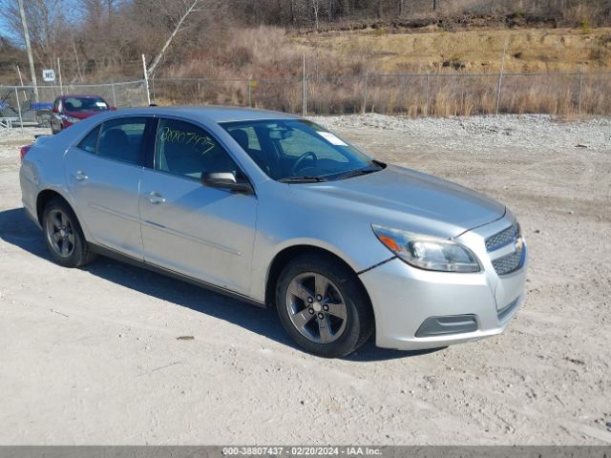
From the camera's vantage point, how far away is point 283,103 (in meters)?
28.5

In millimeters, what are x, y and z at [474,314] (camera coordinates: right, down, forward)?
(1042, 528, 3605)

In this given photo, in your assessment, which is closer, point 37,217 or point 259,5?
point 37,217

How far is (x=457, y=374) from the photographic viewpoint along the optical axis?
12.3ft

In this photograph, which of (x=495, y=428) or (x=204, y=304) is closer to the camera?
(x=495, y=428)

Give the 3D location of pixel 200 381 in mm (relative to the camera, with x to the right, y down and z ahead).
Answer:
(-653, 951, 3643)

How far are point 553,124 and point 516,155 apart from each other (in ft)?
21.6

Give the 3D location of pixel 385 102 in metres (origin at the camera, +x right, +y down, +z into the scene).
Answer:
(3.44, -5.47, 25.20)

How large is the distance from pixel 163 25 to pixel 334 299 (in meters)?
47.4

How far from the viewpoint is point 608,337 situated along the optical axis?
14.0 ft

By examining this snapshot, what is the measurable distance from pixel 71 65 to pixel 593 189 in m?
48.4

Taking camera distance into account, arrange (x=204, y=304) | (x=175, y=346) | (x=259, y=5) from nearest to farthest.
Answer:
(x=175, y=346), (x=204, y=304), (x=259, y=5)

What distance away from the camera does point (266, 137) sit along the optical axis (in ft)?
15.6

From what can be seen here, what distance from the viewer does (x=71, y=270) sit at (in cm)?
567

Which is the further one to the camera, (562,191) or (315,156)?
(562,191)

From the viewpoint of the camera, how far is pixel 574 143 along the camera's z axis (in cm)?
1480

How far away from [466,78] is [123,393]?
25.7 m

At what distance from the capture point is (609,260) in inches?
234

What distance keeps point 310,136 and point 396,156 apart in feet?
29.4

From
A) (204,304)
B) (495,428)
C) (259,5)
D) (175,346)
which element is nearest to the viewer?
(495,428)

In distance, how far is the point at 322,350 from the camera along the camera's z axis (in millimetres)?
3914

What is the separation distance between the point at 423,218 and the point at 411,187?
28.3 inches

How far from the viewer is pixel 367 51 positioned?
40.7 m
